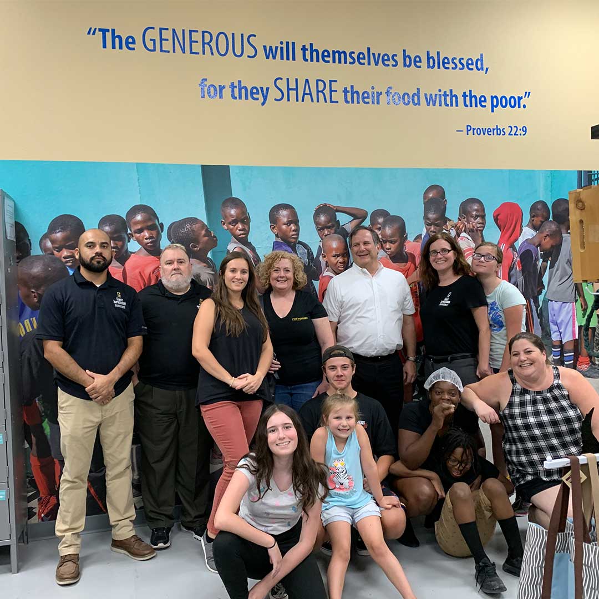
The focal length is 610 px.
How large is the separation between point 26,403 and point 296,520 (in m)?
1.85

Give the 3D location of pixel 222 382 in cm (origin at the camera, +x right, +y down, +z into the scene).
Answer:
(-42, 45, 327)

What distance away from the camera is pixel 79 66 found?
379cm

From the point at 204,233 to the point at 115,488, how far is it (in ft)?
5.32

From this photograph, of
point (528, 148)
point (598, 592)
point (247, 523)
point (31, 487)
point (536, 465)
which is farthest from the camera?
point (528, 148)

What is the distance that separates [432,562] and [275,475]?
1.14m

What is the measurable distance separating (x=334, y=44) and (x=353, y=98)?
40 cm

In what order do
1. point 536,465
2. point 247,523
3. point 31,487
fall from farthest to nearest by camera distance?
point 31,487 → point 536,465 → point 247,523

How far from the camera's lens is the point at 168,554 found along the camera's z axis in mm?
3402

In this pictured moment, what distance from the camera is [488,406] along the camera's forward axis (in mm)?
3240

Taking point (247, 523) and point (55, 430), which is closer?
point (247, 523)

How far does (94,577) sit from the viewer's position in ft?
10.3

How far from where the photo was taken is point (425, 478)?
332 centimetres

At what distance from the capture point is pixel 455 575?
3.08 m

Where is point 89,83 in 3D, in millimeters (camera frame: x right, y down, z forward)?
(-1318, -1352, 3811)

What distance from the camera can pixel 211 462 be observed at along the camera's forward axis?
3875mm

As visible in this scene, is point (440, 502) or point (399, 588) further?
point (440, 502)

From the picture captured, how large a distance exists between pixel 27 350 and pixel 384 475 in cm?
218

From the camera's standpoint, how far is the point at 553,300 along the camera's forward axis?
177 inches

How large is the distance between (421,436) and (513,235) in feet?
6.03

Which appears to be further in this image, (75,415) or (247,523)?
(75,415)

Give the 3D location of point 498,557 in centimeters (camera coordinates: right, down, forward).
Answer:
(106, 137, 324)

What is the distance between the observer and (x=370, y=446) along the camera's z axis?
10.3ft
